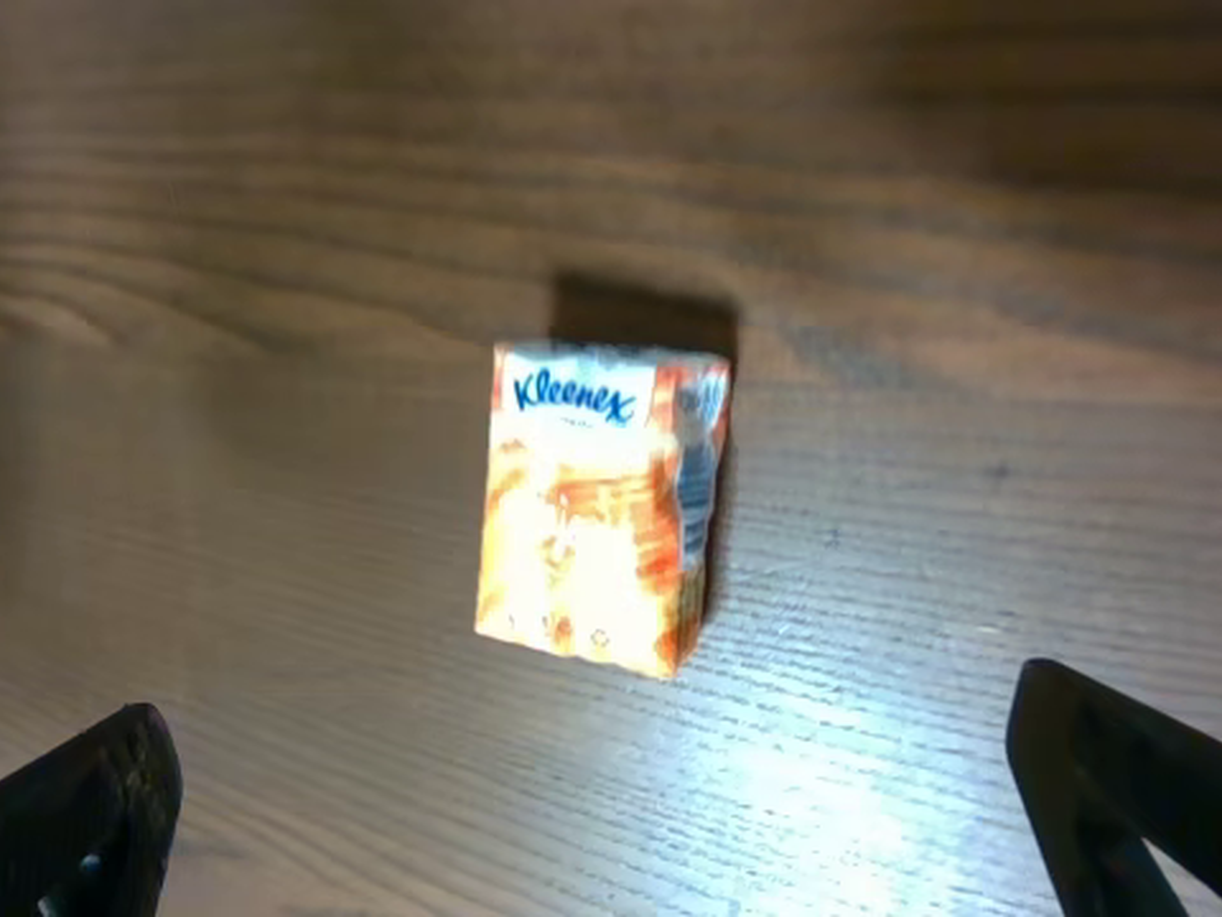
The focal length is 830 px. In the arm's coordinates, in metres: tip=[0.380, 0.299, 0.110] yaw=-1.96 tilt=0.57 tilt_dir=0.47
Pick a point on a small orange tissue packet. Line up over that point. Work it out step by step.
Small orange tissue packet: pixel (607, 411)
Going straight down, the gripper lands at: (782, 569)
Offset right in the image: about -0.031 m
Offset up in the image: about 0.038 m
Image right, in the arm's axes = (cos(yaw), sin(yaw)) = (cos(-1.96), sin(-1.96)) = (-0.379, -0.925)
Image up, in the arm's axes = (-sin(yaw), cos(yaw)) = (0.925, -0.379)
Move = offset right * image right + offset up * image up = -0.031 * (-0.379, -0.925) + 0.038 * (0.925, -0.379) = (0.047, 0.014) m
Target = tip + move = (0.380, 0.299) + (0.047, 0.014) = (0.427, 0.313) m
Distance to move = sqrt(0.047^2 + 0.014^2) = 0.049 m
Lined up to begin with (within 0.02 m)? 0.049 >= 0.02, so no
